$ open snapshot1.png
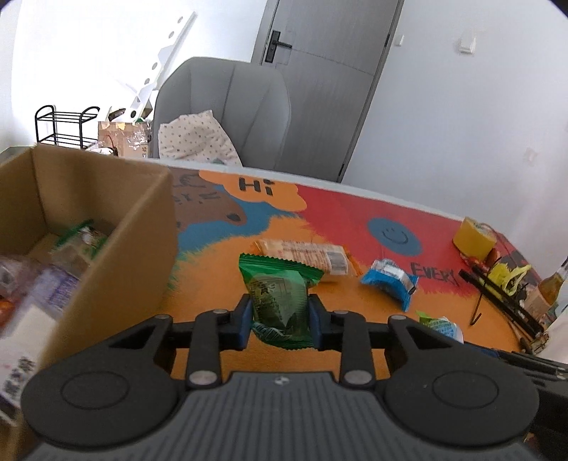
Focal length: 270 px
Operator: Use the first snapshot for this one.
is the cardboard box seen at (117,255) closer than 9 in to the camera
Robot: yes
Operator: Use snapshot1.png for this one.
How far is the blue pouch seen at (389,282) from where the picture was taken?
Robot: 9.9 in
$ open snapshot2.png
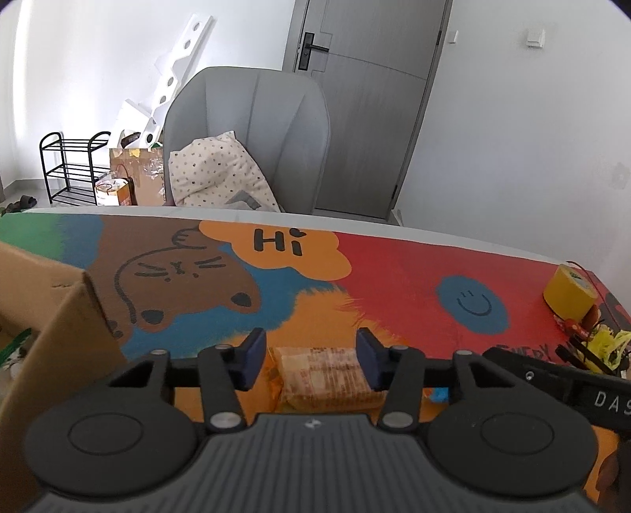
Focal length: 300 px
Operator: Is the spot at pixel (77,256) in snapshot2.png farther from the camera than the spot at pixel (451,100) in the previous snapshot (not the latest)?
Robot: no
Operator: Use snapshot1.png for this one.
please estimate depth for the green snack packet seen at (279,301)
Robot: 5.4 in
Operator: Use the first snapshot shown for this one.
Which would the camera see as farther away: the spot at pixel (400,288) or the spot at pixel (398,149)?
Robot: the spot at pixel (398,149)
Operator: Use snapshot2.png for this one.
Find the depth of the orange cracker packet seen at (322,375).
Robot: 6.5 in
